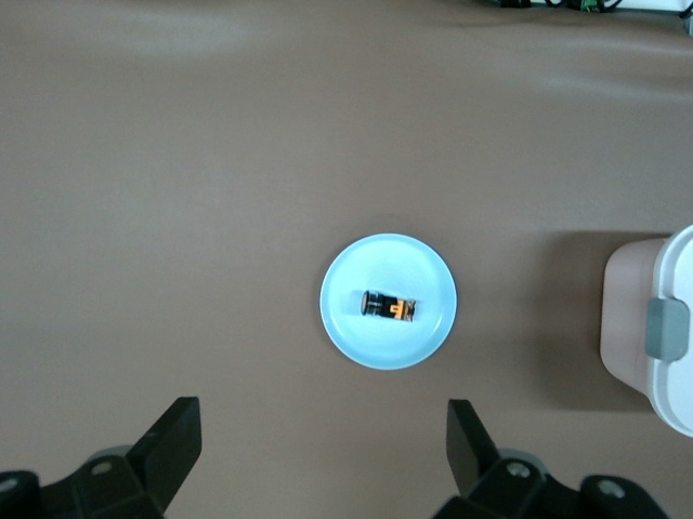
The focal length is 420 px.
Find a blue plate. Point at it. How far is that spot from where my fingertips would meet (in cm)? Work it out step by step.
Where the fingertips would meet: pixel (323, 422), depth ≈ 16.4 cm
Blue plate: pixel (395, 265), depth ≈ 58.3 cm
Forward = object depth − fingertip depth = 58.3 − 16.4 = 41.9 cm
Right of the fingertips ≈ 7.4 cm
Down from the fingertips ≈ -6.0 cm
Straight-line distance = √(forward² + right² + down²) = √(41.9² + 7.4² + (-6.0)²) = 43.0 cm
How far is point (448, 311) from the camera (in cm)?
57.6
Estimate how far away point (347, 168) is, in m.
0.58
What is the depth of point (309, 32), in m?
0.57
